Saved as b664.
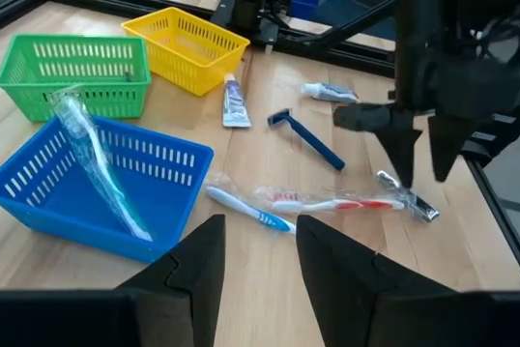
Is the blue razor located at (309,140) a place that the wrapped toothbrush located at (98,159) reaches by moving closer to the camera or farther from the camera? farther
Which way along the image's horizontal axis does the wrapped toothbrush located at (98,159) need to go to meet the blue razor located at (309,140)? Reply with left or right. right
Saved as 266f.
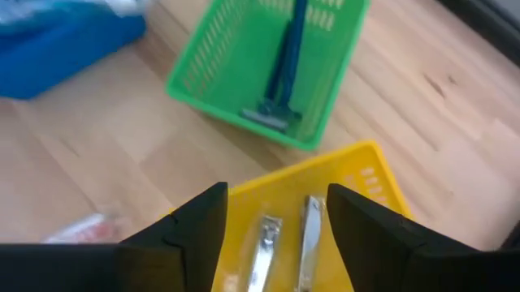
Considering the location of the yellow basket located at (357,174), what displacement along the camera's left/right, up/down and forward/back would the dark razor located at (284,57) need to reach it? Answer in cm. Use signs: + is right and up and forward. [5.0, -10.4, -4.8]
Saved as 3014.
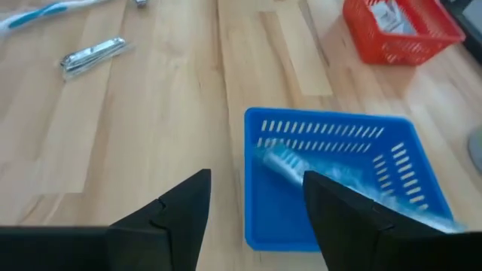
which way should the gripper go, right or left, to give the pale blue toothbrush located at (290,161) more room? left
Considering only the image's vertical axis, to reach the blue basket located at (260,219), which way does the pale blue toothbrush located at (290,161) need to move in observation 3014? down
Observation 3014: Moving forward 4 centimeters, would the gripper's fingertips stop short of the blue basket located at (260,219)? yes
